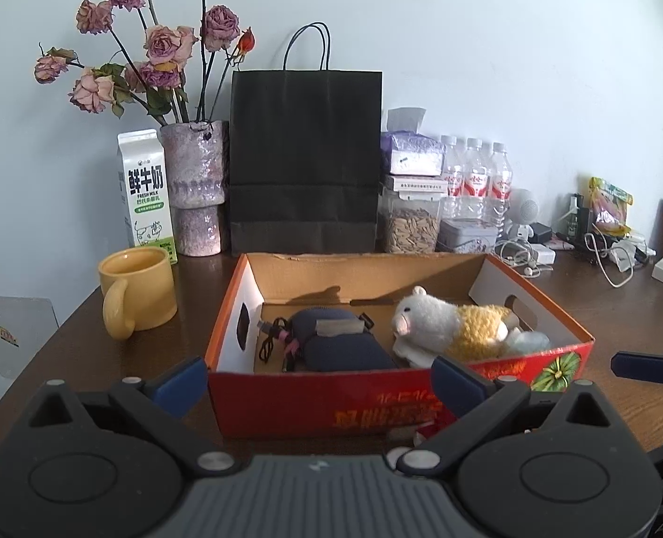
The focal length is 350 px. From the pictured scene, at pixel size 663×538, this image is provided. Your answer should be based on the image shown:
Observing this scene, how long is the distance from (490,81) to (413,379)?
69.4 cm

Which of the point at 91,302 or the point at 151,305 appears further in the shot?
the point at 91,302

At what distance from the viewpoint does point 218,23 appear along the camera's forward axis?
15.43 inches

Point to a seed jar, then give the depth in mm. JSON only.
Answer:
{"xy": [409, 219], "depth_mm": 608}

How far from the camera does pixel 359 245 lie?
2.037 ft

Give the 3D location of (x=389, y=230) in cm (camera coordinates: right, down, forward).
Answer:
(10.3, -6.9, 62.0)

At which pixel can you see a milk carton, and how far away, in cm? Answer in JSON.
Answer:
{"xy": [145, 193], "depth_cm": 49.7}

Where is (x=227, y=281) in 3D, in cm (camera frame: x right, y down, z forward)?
(-15.7, 1.9, 51.6)

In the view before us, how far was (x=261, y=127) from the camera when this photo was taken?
1.775 ft

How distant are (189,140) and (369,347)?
1.449 ft

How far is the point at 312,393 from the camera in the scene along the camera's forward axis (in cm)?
22.5

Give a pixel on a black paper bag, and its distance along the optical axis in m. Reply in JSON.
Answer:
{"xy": [305, 160], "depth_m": 0.566}

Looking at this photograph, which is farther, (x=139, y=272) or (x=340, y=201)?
(x=340, y=201)

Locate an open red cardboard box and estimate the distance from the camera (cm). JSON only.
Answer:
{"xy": [369, 405], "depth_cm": 23.6}

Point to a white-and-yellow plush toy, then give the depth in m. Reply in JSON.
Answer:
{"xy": [453, 327], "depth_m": 0.307}

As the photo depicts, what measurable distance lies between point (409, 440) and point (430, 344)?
0.332ft

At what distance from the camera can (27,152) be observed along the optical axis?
22.40 inches

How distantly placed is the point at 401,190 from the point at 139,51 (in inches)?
23.28

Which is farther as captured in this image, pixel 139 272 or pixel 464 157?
pixel 464 157

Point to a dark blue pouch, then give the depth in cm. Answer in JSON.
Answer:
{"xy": [340, 348], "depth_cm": 28.8}

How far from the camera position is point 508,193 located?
0.680 m

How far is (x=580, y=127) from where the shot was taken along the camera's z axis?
0.681m

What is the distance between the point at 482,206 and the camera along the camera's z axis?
690 mm
